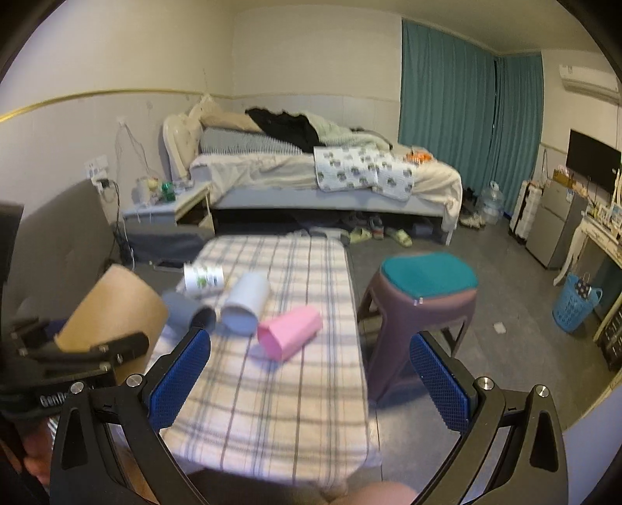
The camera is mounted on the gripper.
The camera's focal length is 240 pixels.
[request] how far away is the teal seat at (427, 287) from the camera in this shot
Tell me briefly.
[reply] The teal seat at (427, 287) has a depth from the camera of 57.9 cm.
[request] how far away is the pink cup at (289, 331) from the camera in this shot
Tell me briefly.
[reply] The pink cup at (289, 331) has a depth from the camera of 34.1 cm.
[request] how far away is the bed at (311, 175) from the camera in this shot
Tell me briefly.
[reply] The bed at (311, 175) has a depth from the camera of 148.8 cm.
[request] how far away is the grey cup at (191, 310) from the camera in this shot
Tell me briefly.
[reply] The grey cup at (191, 310) has a depth from the camera of 34.6 cm.
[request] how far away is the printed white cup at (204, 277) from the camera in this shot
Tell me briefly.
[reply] The printed white cup at (204, 277) has a depth from the camera of 44.8 cm.
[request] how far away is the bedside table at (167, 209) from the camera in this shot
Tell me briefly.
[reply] The bedside table at (167, 209) has a depth from the camera of 102.4 cm.
